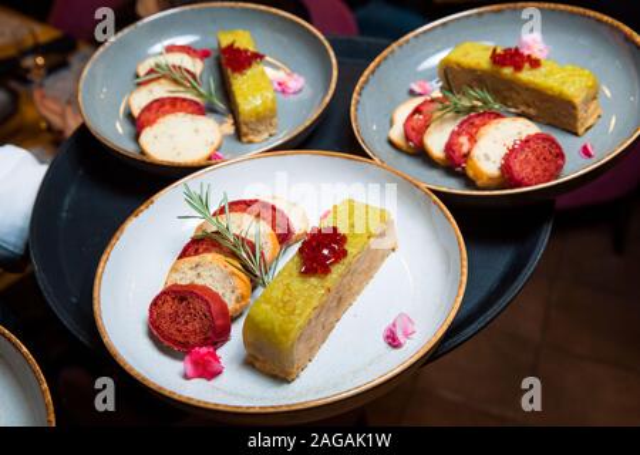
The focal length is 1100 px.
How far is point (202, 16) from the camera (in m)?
0.99
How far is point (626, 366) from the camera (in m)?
1.11
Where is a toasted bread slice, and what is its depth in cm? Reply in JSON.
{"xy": [215, 279], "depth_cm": 72.8}
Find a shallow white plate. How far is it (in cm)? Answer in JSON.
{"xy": [356, 333], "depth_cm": 71.9}
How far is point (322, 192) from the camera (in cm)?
80.2
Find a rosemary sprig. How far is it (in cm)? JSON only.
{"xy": [228, 236], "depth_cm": 73.8}
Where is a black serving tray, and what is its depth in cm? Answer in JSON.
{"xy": [124, 188], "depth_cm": 84.4}
